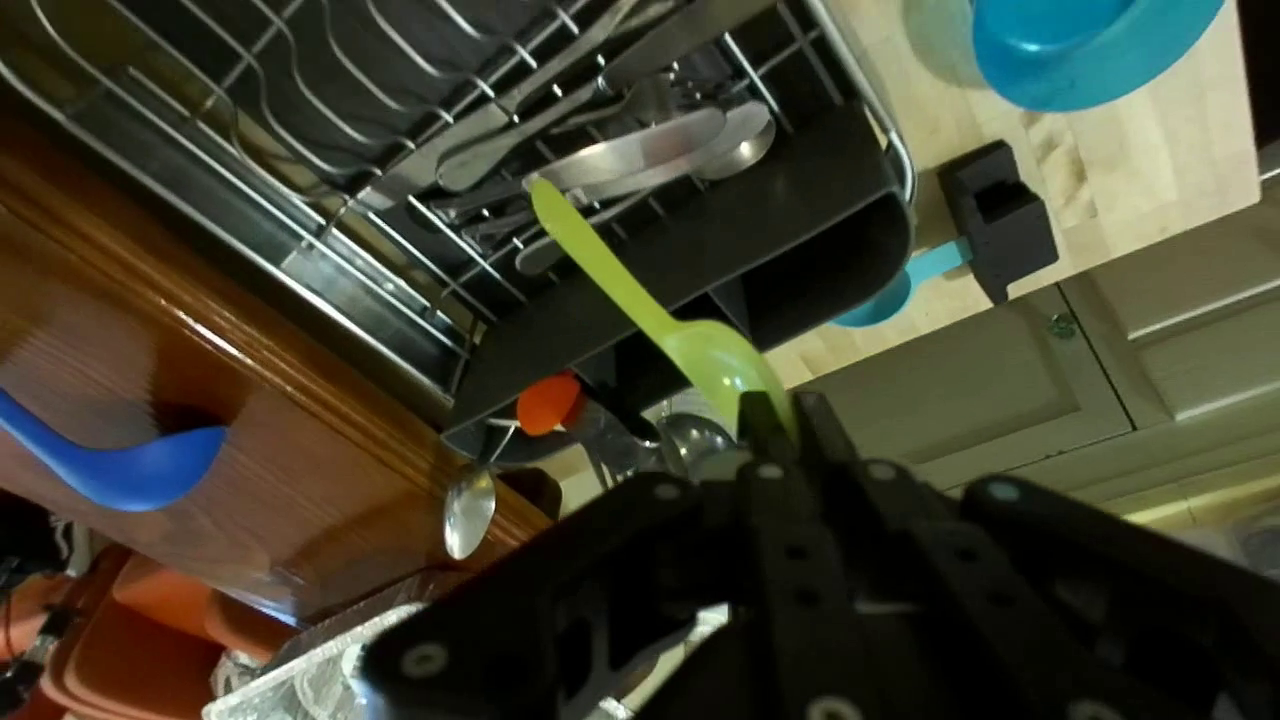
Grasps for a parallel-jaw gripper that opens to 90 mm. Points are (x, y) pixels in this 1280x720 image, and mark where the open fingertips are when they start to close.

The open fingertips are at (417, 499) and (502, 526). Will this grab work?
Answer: Yes

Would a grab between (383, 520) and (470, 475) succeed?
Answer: No

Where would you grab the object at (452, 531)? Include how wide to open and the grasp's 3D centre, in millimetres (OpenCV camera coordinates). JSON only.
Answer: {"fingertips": [[436, 523], [525, 476]], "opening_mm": 89, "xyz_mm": [-111, 91, 486]}

